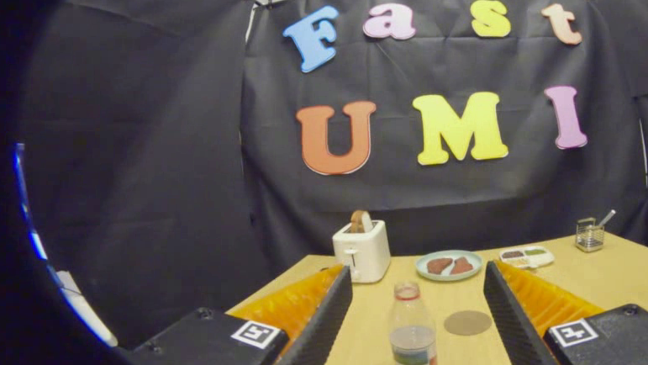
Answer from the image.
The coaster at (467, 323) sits 43 cm from the camera.
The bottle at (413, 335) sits 29 cm from the camera.
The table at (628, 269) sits 34 cm from the camera.
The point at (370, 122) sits 99 cm from the camera.
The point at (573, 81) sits 71 cm from the camera.
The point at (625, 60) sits 55 cm from the camera.
